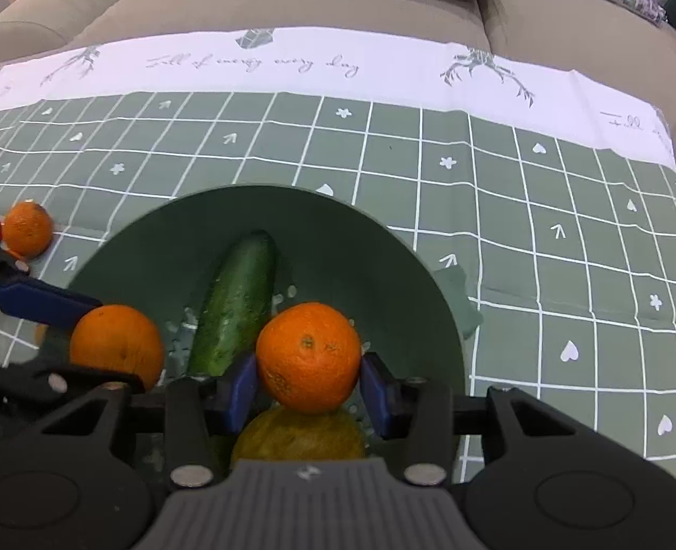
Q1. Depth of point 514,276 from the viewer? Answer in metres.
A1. 0.257

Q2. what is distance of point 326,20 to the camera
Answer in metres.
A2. 0.441

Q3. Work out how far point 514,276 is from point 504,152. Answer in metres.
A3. 0.126

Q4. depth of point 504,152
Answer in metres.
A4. 0.318

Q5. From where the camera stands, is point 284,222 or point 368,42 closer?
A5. point 284,222

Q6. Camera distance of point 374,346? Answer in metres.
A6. 0.216

